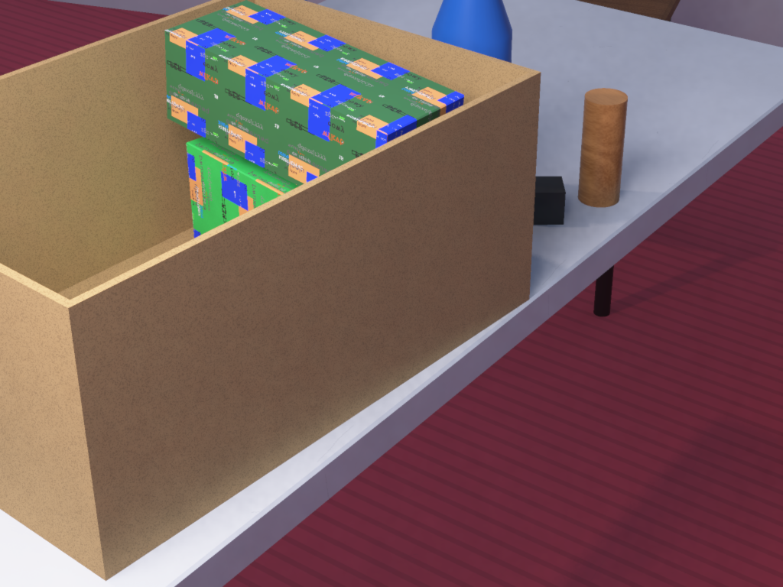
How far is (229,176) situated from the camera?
39.50 inches

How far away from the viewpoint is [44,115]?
0.969 m

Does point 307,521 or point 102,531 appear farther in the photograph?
point 307,521

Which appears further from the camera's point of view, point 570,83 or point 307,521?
point 307,521

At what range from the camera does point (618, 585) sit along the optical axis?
75.41 inches

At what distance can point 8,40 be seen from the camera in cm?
360.9

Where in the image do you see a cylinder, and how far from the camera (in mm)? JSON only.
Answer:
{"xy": [602, 147], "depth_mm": 1118}

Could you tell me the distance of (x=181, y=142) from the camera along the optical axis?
1.074 metres

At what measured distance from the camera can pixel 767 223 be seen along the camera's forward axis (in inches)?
109.12

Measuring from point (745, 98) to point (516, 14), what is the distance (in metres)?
0.291

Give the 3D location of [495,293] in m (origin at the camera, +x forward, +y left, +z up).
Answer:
(0.987, -0.070, 0.000)

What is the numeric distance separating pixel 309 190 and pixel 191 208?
324 mm

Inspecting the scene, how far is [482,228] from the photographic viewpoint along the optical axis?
94.8 cm

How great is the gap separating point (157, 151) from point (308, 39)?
0.151 metres

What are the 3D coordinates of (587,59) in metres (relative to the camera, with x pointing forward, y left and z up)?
(1.407, -0.188, 0.224)

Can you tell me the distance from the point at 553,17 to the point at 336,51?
1.910 feet

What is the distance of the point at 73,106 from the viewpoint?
985 millimetres

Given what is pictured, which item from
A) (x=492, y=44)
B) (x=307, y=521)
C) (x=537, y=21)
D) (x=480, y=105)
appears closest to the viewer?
(x=480, y=105)
